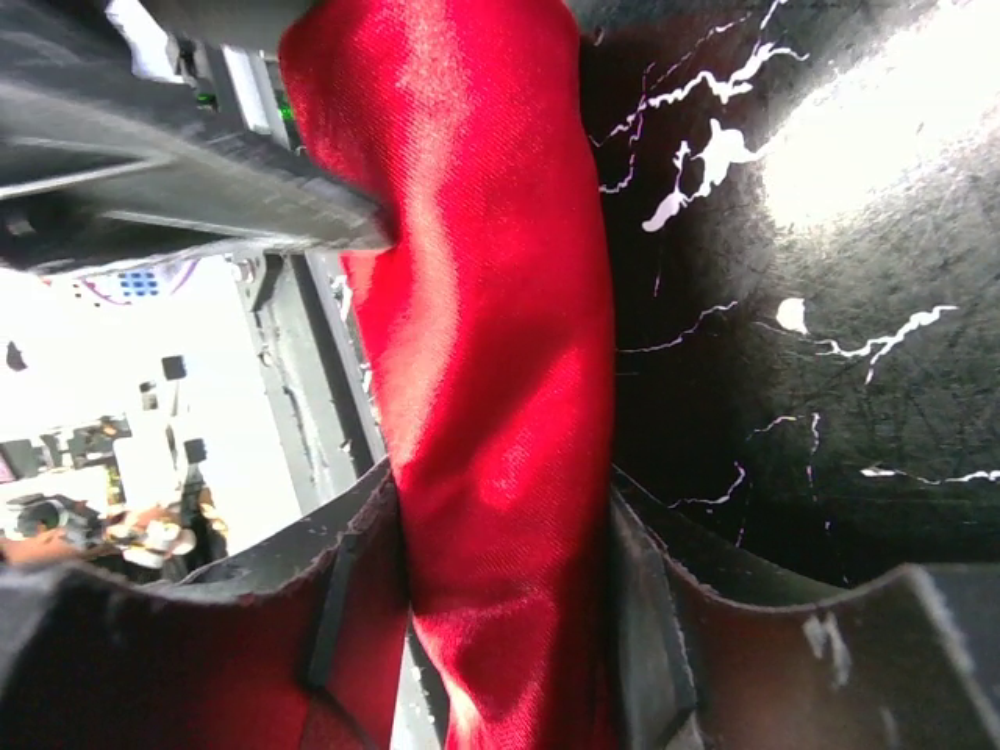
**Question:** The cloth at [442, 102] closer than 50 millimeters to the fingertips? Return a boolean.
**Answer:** False

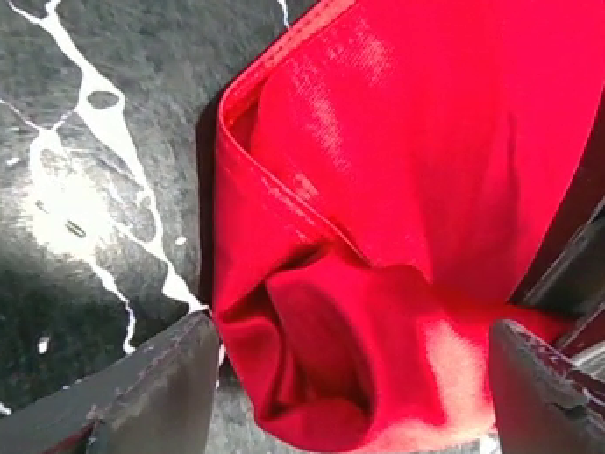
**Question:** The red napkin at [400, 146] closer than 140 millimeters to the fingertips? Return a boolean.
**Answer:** True

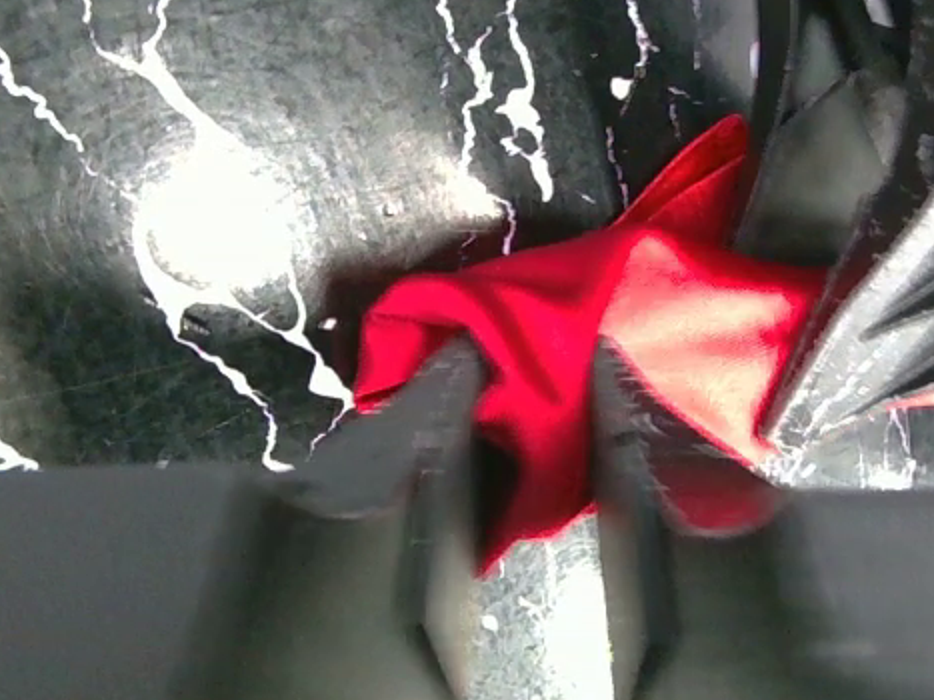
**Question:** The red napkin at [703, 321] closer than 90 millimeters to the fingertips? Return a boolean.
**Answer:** True

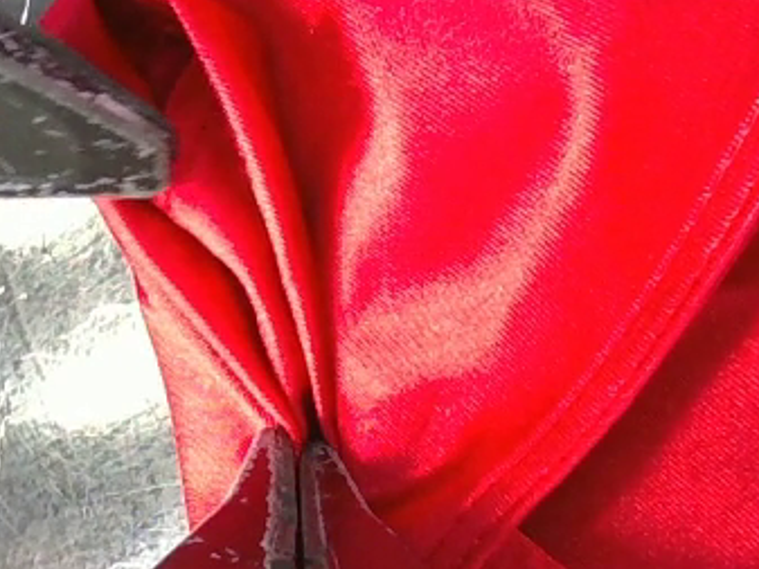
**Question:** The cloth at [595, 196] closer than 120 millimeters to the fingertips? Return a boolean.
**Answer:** True

